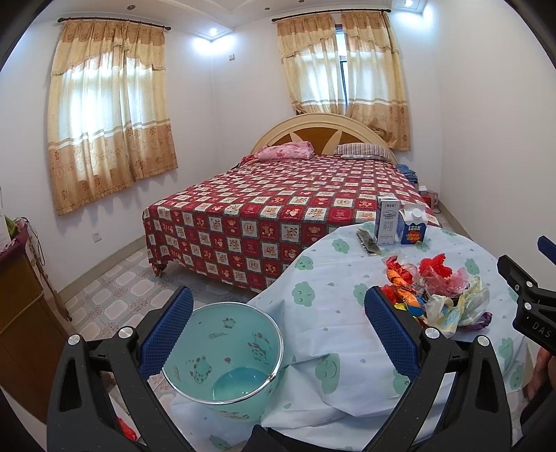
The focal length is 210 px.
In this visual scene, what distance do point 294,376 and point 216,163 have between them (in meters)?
3.190

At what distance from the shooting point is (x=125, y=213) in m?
1.799

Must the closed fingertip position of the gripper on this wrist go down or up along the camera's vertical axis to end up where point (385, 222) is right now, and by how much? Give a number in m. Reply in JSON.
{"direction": "up", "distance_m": 0.053}

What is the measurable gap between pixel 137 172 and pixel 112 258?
0.908 meters

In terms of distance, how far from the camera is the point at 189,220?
1.101 meters

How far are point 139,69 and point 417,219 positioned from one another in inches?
107.26

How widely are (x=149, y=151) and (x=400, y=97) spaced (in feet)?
9.709

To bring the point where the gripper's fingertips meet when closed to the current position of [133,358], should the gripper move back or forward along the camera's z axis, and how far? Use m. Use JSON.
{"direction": "back", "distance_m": 0.078}

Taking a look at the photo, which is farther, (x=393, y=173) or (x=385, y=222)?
(x=393, y=173)

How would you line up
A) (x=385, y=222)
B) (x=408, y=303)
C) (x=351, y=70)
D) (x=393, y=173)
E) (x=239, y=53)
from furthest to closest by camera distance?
(x=239, y=53) > (x=351, y=70) > (x=393, y=173) > (x=385, y=222) > (x=408, y=303)

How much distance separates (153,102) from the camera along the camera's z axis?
1804 millimetres

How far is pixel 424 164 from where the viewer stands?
7.092 feet

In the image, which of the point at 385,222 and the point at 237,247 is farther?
the point at 237,247

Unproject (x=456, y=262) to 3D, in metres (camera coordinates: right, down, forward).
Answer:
(0.462, 0.087, 0.409)

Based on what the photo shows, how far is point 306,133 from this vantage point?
256.8cm

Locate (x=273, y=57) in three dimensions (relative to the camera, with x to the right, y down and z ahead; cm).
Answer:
(-6.6, -236.1, 226.7)

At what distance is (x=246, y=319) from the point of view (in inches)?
16.38

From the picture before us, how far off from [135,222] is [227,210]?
1.610 m

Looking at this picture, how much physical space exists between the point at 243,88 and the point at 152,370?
333.2 cm

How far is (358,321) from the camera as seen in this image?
32.7 cm

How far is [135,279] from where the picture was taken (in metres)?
1.475

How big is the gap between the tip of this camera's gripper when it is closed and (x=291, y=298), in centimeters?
28.8

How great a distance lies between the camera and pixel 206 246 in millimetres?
1131

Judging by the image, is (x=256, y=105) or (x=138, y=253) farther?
(x=256, y=105)

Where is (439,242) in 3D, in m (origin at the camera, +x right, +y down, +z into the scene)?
(0.479, 0.040, 0.505)

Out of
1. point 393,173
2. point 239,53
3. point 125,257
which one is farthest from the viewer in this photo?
point 239,53

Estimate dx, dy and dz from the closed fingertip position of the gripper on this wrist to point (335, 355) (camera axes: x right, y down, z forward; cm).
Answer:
(8.0, 14.2, 12.4)
